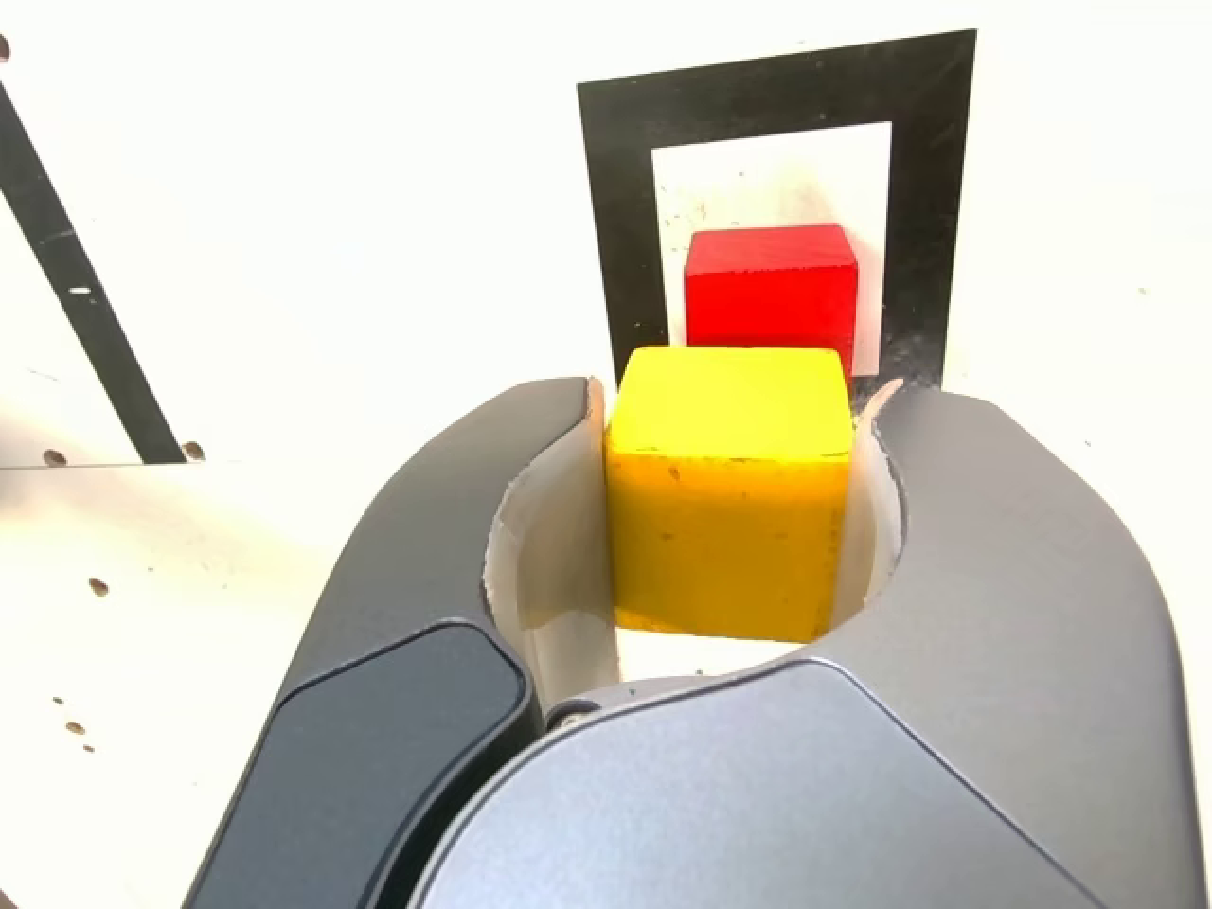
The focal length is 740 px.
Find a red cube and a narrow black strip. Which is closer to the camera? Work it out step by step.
Red cube: pixel (764, 285), depth ≈ 16.7 cm
Narrow black strip: pixel (124, 374), depth ≈ 26.4 cm
Compare the depths: 16.7 < 26.4
Closer: red cube
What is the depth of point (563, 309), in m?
0.225
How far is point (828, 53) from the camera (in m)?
0.181
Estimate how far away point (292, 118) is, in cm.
20.9
